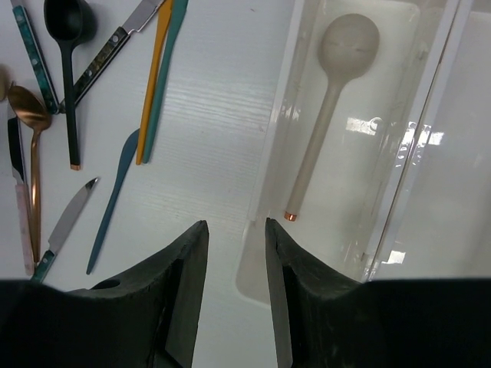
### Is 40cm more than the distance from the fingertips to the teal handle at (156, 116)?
Yes.

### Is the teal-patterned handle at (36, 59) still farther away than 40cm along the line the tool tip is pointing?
No.

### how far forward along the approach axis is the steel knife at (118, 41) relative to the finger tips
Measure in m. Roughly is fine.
Approximately 0.22m.

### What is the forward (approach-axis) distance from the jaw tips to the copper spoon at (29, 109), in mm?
About 191mm along the axis.

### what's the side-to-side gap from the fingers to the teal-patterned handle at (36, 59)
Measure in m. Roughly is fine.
Best guess: 0.22m to the left.

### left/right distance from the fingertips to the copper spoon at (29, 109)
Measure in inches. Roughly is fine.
Approximately 9in to the left.

